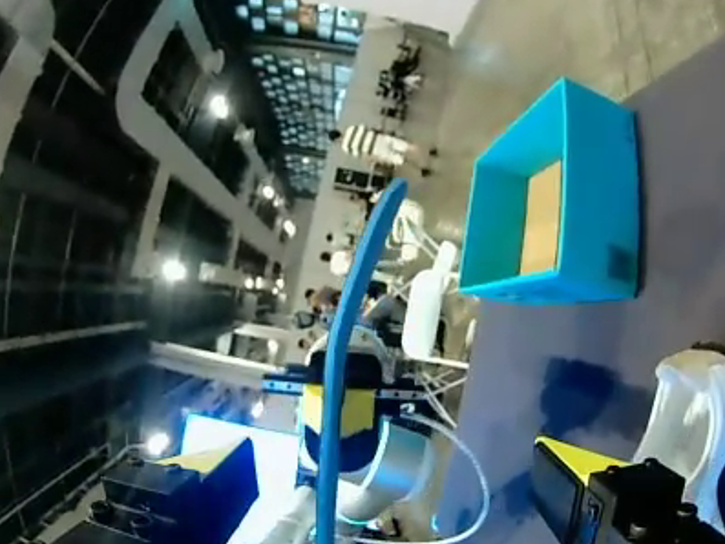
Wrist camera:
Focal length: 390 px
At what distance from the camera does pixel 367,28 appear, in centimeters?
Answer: 613.9 centimeters
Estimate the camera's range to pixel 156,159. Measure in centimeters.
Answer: 542.5 centimeters
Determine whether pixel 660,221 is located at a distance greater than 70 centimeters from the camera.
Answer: No
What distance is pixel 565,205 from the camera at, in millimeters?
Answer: 419 millimeters
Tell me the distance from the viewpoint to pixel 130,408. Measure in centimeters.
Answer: 566.1 centimeters
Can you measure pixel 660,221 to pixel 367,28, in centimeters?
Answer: 729.6 centimeters
